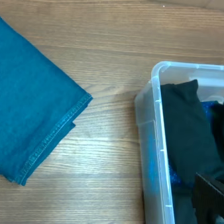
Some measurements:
The forward distance from the fingertips along the gripper's axis to the container @ (219, 69) is 0.32 m.
I need to move sideways to line up with the container @ (219, 69), and the move is 0.24 m to the right.
